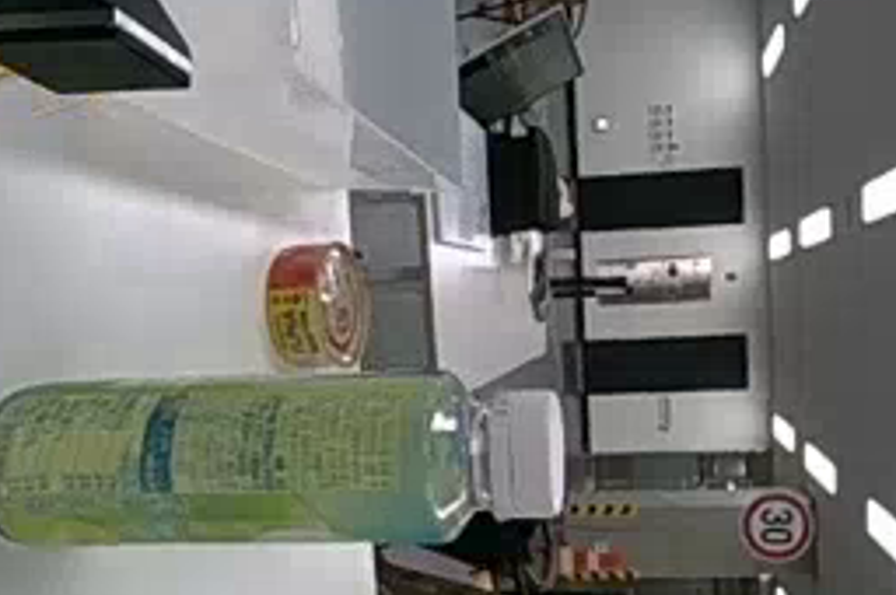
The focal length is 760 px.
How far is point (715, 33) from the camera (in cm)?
725.0
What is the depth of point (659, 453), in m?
7.38
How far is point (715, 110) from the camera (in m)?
7.29
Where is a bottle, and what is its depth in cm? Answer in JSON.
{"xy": [372, 460], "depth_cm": 22.0}
